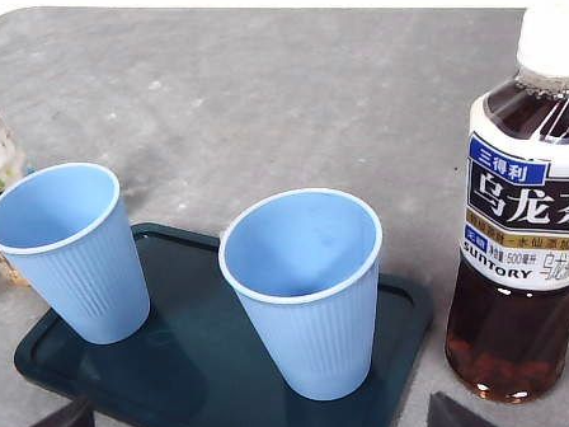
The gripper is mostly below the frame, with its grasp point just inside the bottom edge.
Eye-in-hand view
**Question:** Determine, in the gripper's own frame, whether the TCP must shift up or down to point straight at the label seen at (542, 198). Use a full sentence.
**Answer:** In the gripper's frame, the vertical direction toward the label seen at (542, 198) is up.

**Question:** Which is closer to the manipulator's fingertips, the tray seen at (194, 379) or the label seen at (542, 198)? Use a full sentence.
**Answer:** Between the tray seen at (194, 379) and the label seen at (542, 198), the end effector is closest to the label.

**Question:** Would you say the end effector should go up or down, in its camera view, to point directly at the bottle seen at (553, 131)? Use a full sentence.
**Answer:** To point right at the bottle seen at (553, 131), the image-frame shift for the gripper is up.

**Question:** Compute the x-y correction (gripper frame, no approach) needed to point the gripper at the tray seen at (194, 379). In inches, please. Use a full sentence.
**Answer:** To line the gripper up with the tray seen at (194, 379) in its own frame, it should move 1.7 in to the left and 4.8 in down.

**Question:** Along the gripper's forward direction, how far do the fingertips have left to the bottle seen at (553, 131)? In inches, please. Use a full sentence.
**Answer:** The forward offset of the bottle seen at (553, 131) from the gripper's fingertips along the gripper's pointing direction is 4.3 in.

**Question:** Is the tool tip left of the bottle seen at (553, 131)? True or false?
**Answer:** True.

